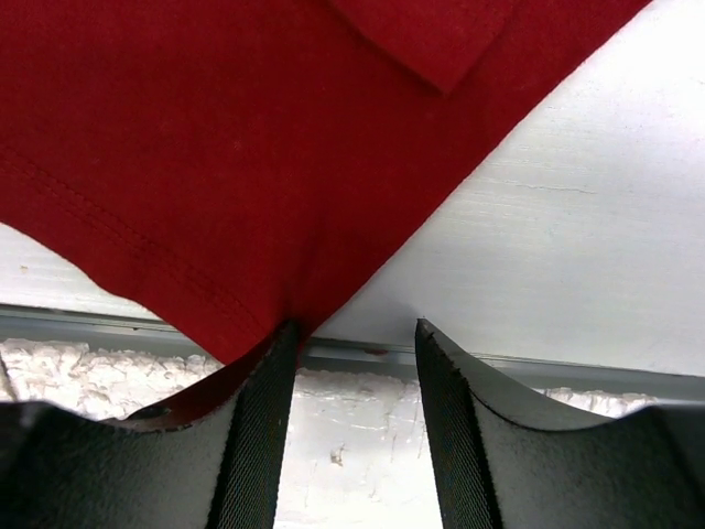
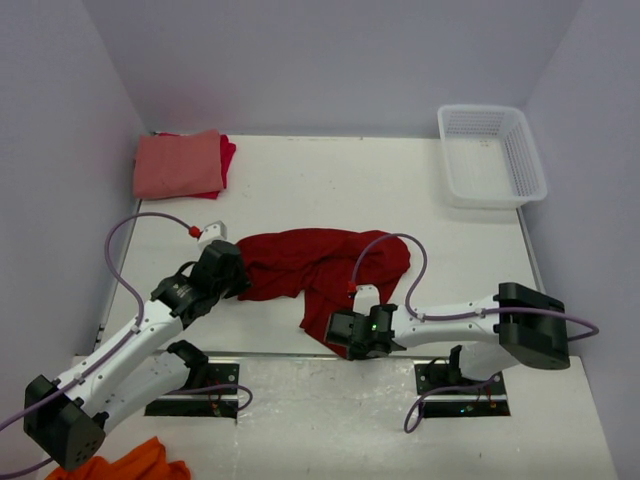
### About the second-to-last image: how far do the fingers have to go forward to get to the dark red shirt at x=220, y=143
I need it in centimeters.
2.1 cm

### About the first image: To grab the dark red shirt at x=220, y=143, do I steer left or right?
left

